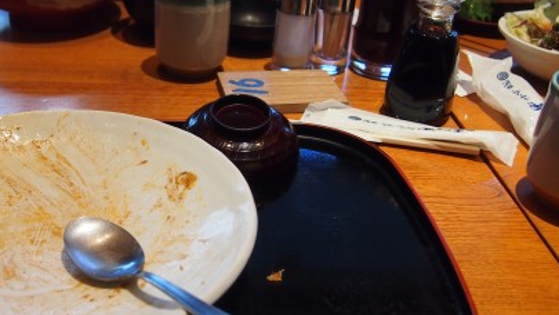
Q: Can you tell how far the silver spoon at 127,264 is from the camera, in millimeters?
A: Somewhere near 545 millimeters.
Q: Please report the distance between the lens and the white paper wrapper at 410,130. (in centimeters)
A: Roughly 72.2 centimeters from the viewpoint.
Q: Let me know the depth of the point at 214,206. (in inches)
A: Its depth is about 22.7 inches.
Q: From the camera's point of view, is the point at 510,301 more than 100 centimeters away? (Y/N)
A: N
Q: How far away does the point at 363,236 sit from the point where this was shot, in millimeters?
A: Estimated at 600 millimeters.
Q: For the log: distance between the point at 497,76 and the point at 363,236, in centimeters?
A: Approximately 31.2 centimeters.
